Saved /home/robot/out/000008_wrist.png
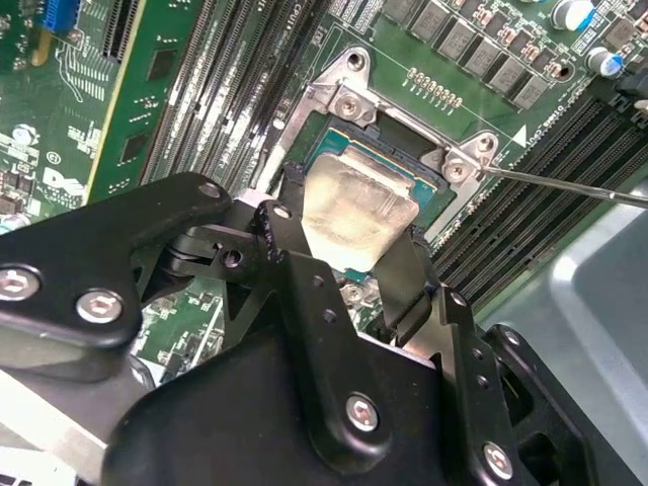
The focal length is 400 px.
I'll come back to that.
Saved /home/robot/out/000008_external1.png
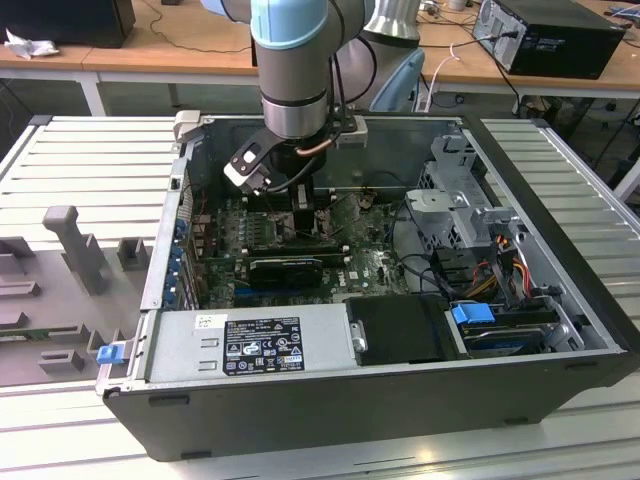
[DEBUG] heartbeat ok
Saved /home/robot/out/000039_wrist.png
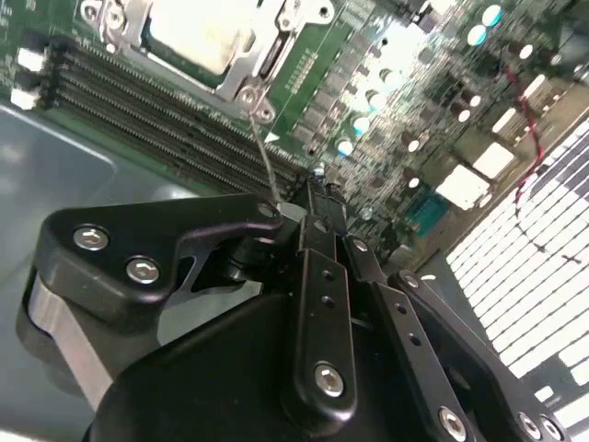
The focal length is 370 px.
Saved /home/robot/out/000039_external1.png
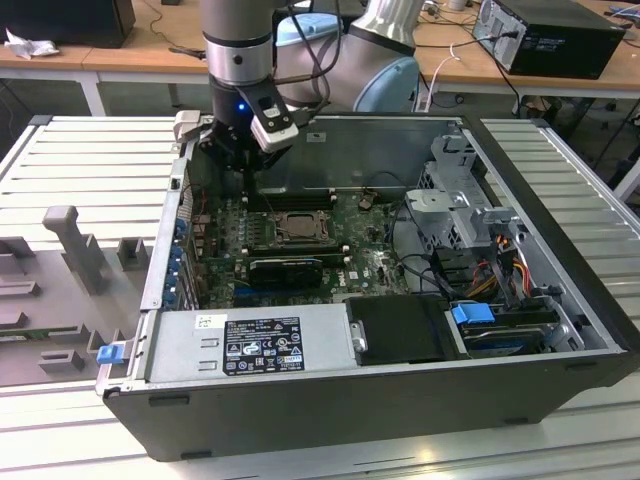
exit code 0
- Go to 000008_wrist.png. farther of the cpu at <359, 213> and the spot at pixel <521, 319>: the spot at pixel <521, 319>
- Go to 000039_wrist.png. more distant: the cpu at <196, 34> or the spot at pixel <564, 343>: the cpu at <196, 34>
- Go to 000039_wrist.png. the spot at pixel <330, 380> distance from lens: 2.5 inches
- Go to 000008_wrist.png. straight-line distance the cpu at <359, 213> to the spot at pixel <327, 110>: 1.5 inches
